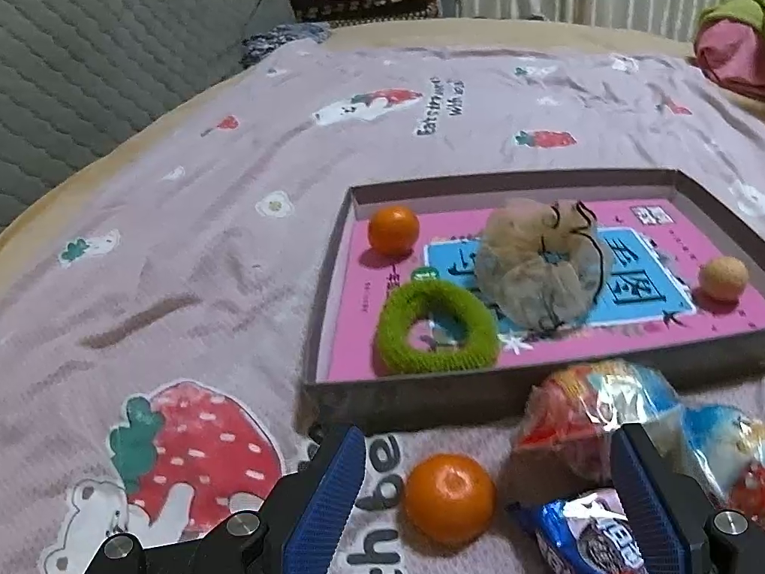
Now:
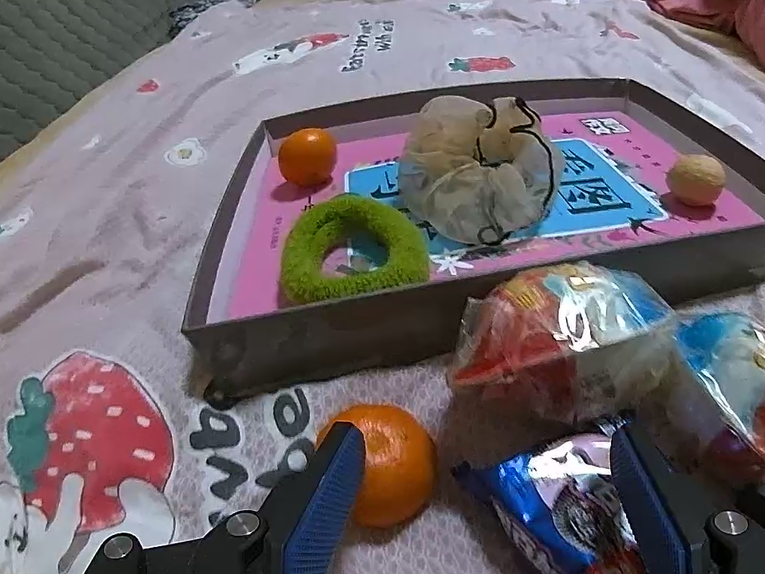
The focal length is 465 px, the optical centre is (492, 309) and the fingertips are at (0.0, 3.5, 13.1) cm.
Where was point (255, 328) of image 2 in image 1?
[357, 385]
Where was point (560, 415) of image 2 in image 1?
[590, 474]
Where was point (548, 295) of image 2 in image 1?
[589, 388]
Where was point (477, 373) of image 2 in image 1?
[535, 441]
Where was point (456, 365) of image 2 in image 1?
[520, 434]
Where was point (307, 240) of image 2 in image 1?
[399, 314]
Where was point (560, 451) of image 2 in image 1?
[588, 499]
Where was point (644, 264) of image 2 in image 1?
[668, 358]
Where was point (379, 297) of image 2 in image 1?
[462, 375]
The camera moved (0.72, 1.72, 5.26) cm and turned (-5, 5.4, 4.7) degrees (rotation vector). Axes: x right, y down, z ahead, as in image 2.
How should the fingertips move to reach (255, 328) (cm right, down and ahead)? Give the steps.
In image 1: (357, 385)
Lens distortion: too large to triangulate
Depth ≈ 14.5 cm
Right of the camera ≈ -8.1 cm
Down from the camera ≈ 0.7 cm
From the fingertips = (right, down, depth) - fingertips = (-8.1, 0.7, 14.5) - (0.0, 3.5, 13.1) = (-8.1, -2.8, 1.4) cm
Between the fingers? no
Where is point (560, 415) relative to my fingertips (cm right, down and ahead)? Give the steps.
In image 1: (590, 474)
Lens distortion: small
With the camera's turn undone = (590, 474) rotated by (5, -5.4, -4.7) degrees = (554, 421)
Shift in x = 554 - 560 = -6 px, too small to triangulate
Depth ≈ 13.7 cm
Right of the camera = (x - centre x) · depth / focal length = (560 - 492) · 13.7 / 465 = 2.0 cm
Down from the camera = (y - centre y) · depth / focal length = (415 - 309) · 13.7 / 465 = 3.1 cm
From the fingertips = (right, down, depth) - fingertips = (2.0, 3.1, 13.7) - (0.0, 3.5, 13.1) = (2.0, -0.4, 0.6) cm
Between the fingers? maybe
